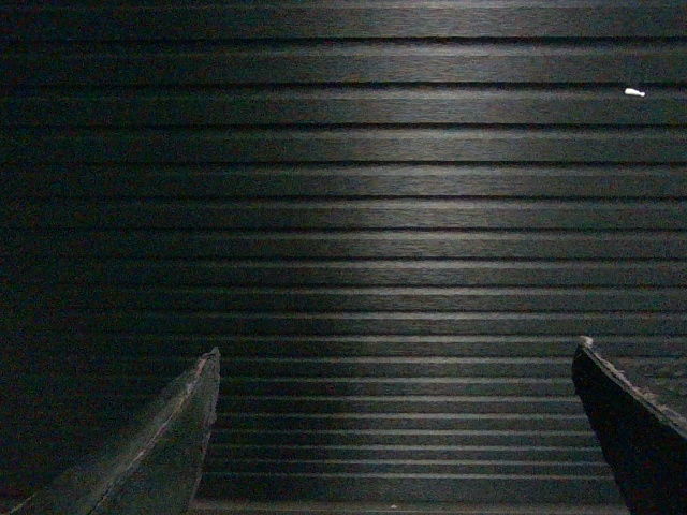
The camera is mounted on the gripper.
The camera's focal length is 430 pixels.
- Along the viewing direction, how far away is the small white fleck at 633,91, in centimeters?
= 24.3
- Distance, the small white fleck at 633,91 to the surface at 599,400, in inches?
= 9.0
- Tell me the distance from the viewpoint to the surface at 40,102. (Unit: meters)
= 0.250
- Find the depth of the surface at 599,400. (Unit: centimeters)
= 8.6
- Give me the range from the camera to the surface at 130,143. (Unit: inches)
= 10.2
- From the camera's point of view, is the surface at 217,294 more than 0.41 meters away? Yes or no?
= No
